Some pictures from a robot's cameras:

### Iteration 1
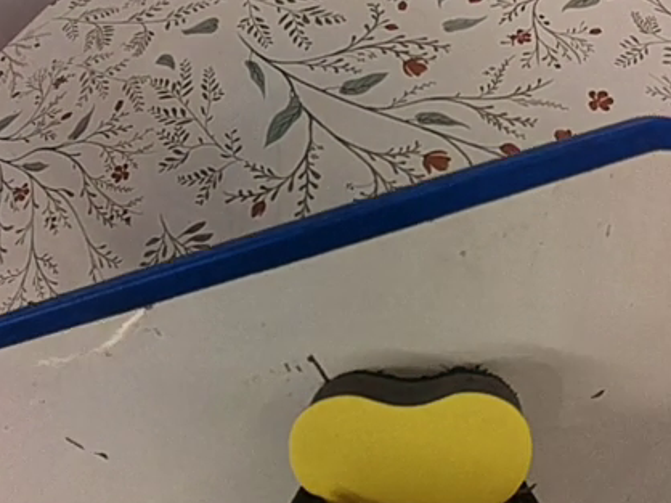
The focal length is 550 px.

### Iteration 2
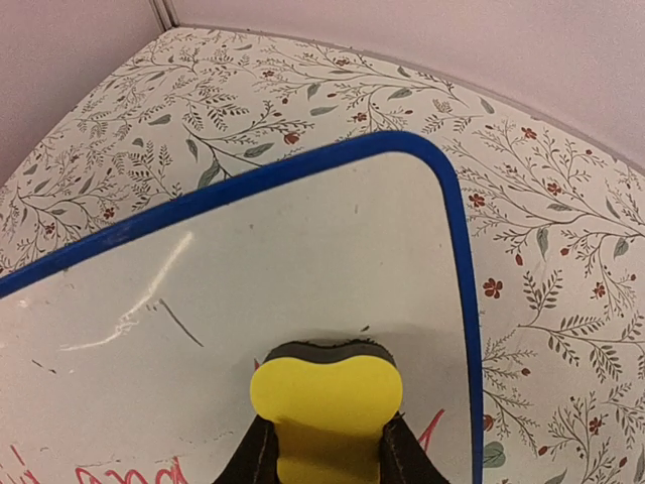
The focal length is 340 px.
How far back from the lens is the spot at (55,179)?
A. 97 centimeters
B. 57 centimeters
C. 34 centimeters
C.

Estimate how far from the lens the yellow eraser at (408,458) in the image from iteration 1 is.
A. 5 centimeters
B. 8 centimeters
B.

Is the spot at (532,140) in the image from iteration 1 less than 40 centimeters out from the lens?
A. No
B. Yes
B.

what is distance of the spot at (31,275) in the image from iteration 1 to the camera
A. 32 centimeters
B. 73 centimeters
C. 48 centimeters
A.

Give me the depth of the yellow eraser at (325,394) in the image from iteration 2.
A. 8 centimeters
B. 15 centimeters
A.

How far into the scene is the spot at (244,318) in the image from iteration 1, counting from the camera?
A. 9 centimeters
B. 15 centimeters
A.

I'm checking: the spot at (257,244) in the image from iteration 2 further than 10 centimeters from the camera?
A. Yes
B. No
B.

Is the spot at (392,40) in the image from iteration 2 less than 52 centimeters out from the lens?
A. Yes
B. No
A.

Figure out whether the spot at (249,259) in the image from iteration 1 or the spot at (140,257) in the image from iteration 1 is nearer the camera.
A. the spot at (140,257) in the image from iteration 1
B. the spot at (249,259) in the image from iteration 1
B.

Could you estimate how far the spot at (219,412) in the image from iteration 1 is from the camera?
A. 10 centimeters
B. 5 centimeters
A.

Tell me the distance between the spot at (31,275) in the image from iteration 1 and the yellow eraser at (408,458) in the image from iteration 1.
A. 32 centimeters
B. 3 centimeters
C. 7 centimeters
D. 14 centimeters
A.

